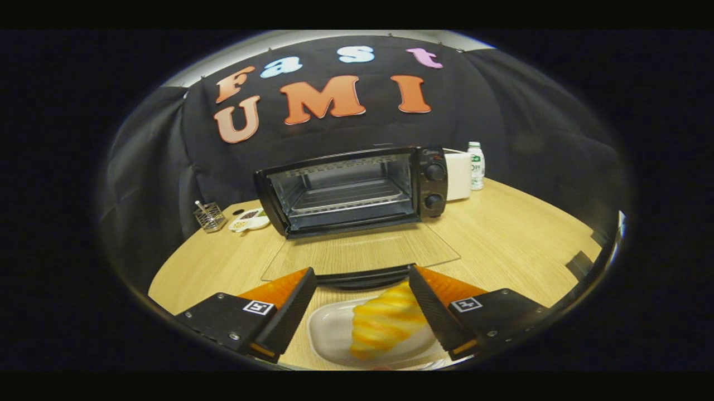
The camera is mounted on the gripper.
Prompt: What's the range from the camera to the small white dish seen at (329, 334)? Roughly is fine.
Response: Maybe 16 centimetres.

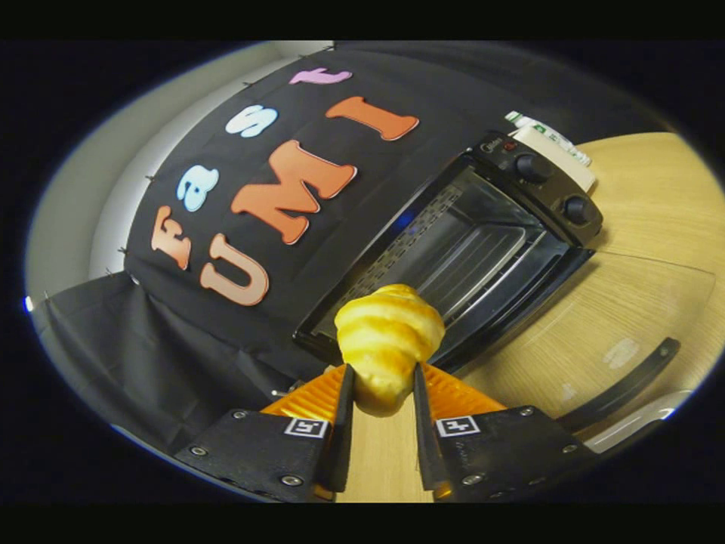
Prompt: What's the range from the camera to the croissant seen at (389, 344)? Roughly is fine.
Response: Maybe 13 centimetres.

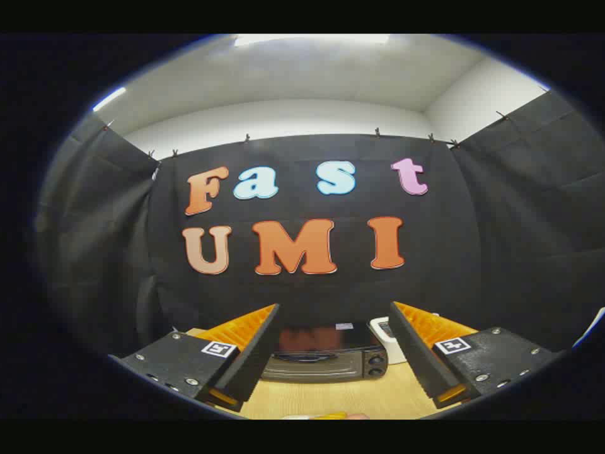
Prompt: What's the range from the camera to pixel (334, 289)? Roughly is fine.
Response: Maybe 87 centimetres.

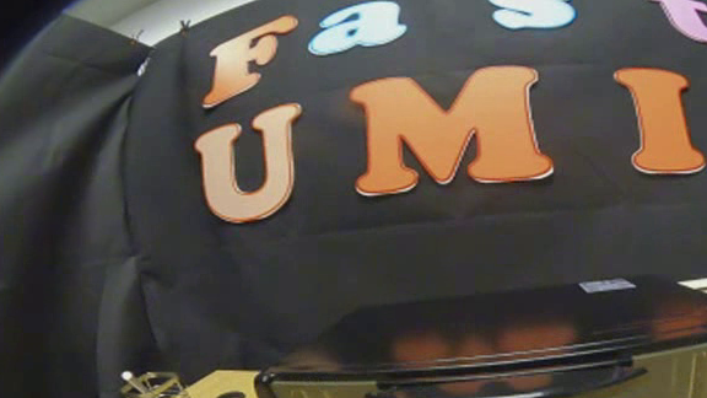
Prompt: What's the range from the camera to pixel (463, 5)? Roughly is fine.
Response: Maybe 77 centimetres.

